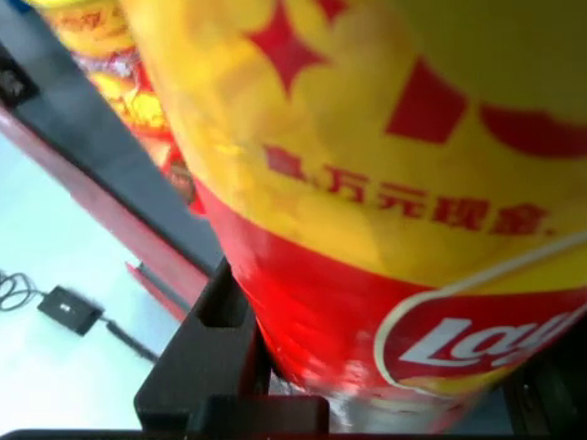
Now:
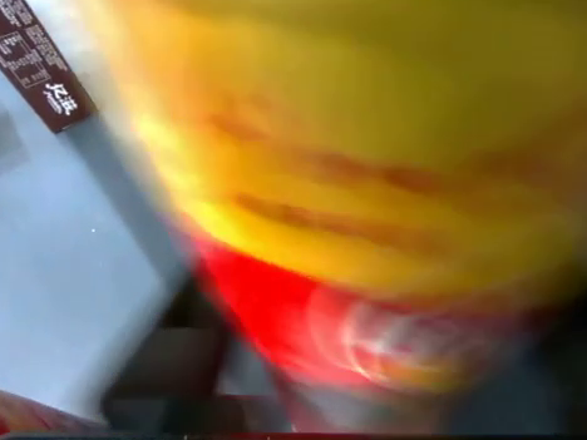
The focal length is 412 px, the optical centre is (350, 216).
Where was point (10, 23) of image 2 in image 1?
out of view
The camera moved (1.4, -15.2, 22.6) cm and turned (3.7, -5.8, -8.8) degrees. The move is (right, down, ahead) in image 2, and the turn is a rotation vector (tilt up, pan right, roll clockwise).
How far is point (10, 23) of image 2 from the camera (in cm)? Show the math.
In image 1: out of view, so can't triangulate
Depth ≈ 30.1 cm
